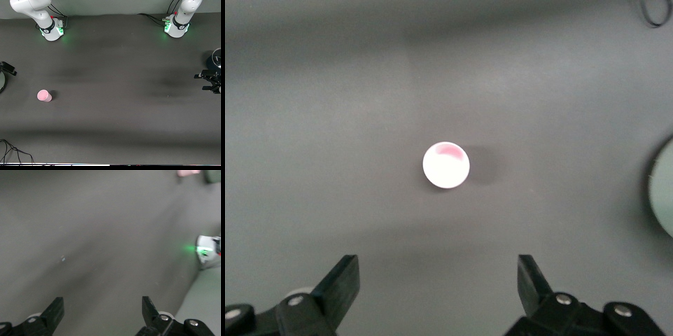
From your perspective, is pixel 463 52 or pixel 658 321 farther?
pixel 658 321

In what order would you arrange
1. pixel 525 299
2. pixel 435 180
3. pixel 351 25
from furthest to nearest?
pixel 351 25, pixel 435 180, pixel 525 299

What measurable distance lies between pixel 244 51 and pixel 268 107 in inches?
4.67

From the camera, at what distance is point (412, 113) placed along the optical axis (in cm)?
53.4

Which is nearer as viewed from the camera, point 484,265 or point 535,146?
point 535,146

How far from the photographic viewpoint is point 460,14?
0.505 meters

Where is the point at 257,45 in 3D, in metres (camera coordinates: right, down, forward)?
(-0.389, -0.250, 0.541)

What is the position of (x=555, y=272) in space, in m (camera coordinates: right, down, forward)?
(0.214, 0.210, 0.550)

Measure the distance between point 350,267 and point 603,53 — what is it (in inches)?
21.77

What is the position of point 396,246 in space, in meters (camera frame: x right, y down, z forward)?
(-0.114, 0.164, 0.570)

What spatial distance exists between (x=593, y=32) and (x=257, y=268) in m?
0.847

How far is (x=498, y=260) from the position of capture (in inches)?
21.93

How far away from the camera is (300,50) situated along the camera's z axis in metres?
0.536

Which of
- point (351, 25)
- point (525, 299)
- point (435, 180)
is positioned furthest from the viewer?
point (351, 25)

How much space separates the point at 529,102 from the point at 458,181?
0.205 m

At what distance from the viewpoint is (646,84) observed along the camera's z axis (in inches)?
19.44

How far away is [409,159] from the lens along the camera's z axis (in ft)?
1.790

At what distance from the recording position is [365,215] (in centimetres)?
56.7

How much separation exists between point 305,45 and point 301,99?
10.7cm

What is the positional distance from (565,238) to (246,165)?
68.5 centimetres

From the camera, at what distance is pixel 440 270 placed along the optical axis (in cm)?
56.9

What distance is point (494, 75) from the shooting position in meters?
0.513

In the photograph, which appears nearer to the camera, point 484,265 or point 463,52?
point 463,52
